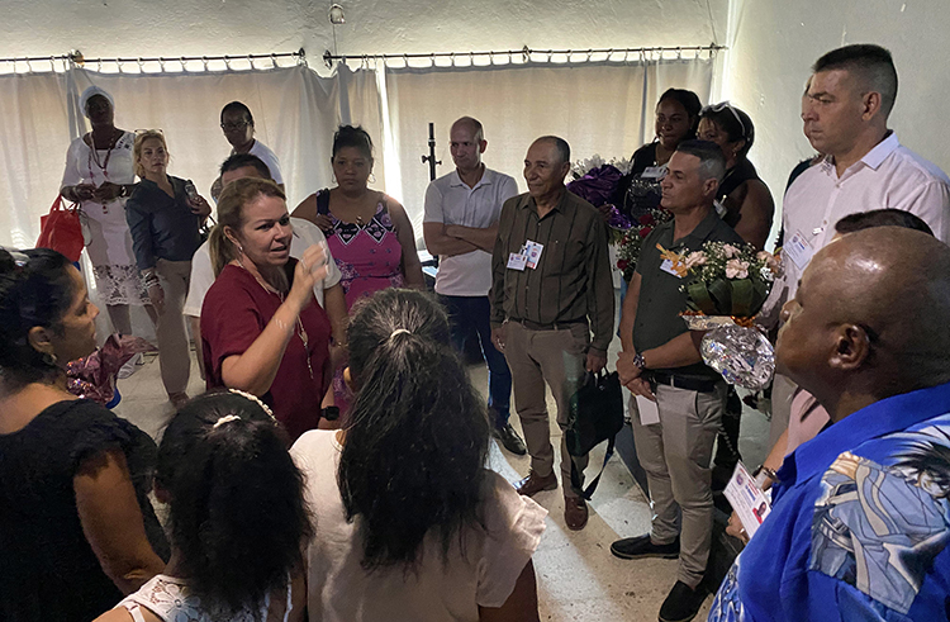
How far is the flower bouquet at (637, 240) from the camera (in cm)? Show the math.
Endpoints: (666, 210), (621, 275)
Real size: about 35.6 cm
Size in pixels = sqrt((666 - 621)^2 + (275 - 210)^2) = 79 px
Focal length: about 590 px
Depth = focal length * real size / size in pixels = 590 * 35.6 / 79 = 265.9 cm
